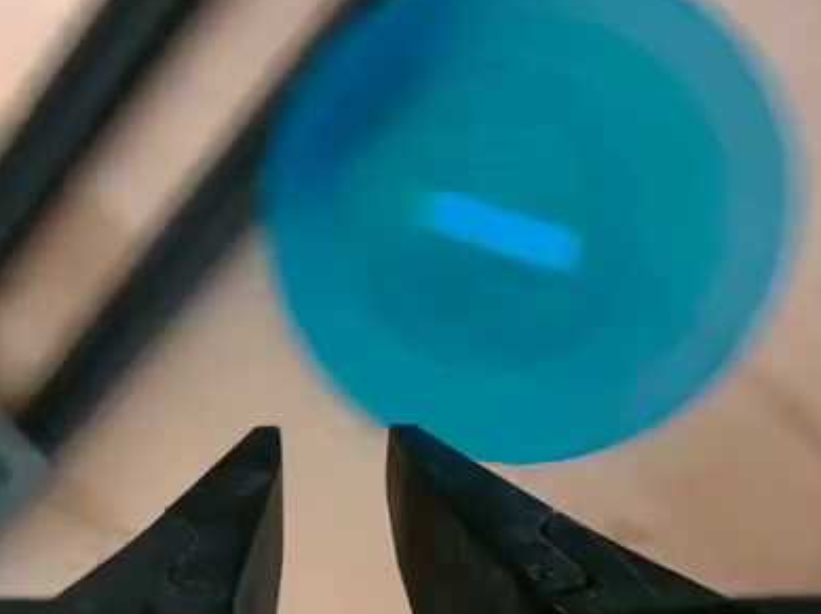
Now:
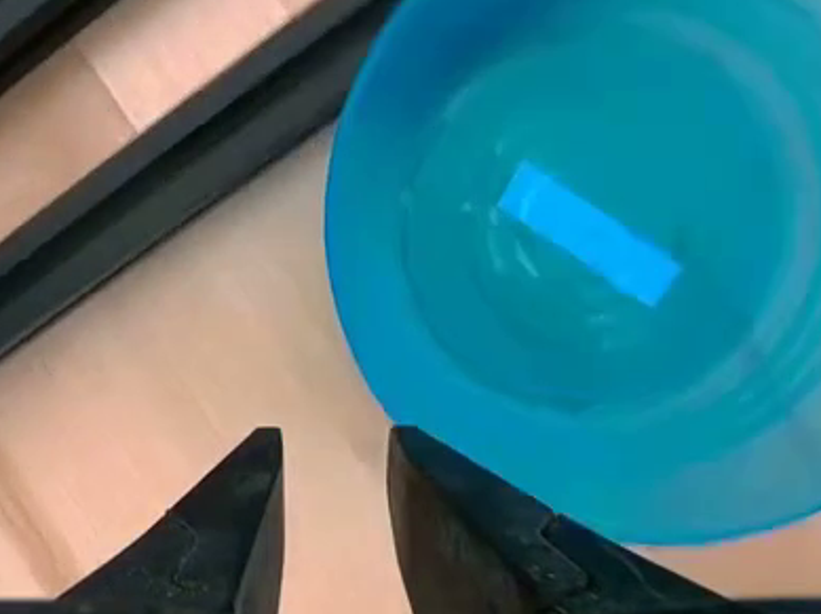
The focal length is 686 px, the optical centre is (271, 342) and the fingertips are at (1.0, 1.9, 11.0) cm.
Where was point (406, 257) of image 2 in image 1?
[360, 284]
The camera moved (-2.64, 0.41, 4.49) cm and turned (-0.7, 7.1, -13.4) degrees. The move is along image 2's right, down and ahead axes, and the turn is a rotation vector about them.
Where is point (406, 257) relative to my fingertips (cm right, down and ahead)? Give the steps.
Match in image 1: (360, 284)
Lens distortion: small
Without the rotation = (360, 284) rotated by (0.7, -7.1, 13.4) degrees = (287, 288)
Shift in x = 287 - 406 = -119 px
Pixels from centre = 287 - 271 = 16 px
Depth = (focal length × move right - pixels from centre × move ahead) / shift = (686 × (-2.64) - 16 × 4.49) / (-119) = (-1811.04 - 71.84) / (-119) = -1882.88 / (-119) = 15.8 cm
Right of the camera = (x - centre x) × depth / focal length = (406 - 271) × 15.8 / 686 = 3.1 cm
Down from the camera = (y - centre y) × depth / focal length = (257 - 342) × 15.8 / 686 = -2.0 cm
Offset = (right, down, depth) - fingertips = (3.1, -2.0, 15.8) - (1.0, 1.9, 11.0) = (2.1, -3.9, 4.8) cm
Between the fingers? no
